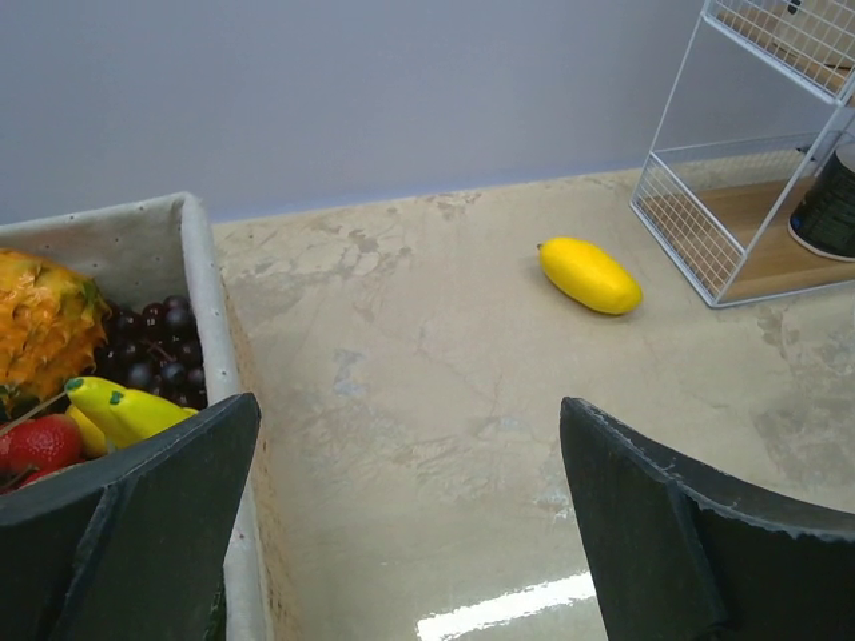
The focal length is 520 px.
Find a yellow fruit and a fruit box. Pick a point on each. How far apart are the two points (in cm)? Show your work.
Yellow fruit: at (575, 263), depth ≈ 55.4 cm
Fruit box: at (147, 250), depth ≈ 41.3 cm
Difference in the image plane ≈ 37.8 cm
Depth difference = 55.4 - 41.3 = 14.1 cm
Straight-line distance = √(difference in the image plane² + depth difference²) = √(37.8² + 14.1²) = 40.3 cm
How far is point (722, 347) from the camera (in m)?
0.551
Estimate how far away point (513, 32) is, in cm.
58.5
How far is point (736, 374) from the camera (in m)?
0.530
